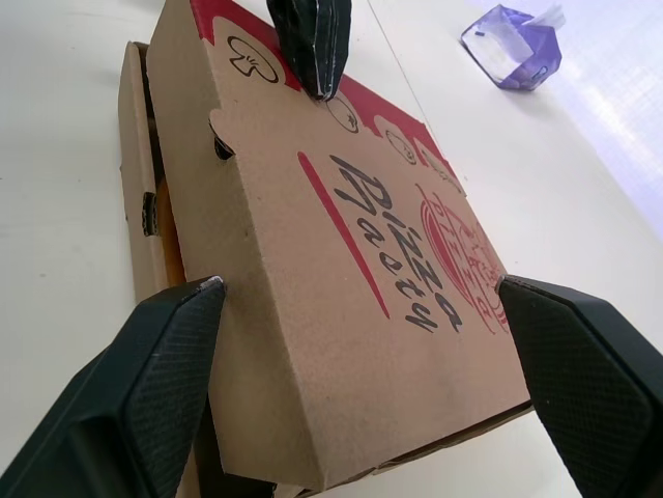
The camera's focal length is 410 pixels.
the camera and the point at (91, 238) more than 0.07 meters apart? Yes.
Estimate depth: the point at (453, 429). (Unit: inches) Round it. About 4 inches.
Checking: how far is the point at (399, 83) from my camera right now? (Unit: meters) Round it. About 0.38 meters.
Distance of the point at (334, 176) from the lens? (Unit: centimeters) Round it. About 14 centimeters.
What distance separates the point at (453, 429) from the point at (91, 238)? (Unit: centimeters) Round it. About 14 centimeters.
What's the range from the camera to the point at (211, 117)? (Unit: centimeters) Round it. About 11 centimeters.
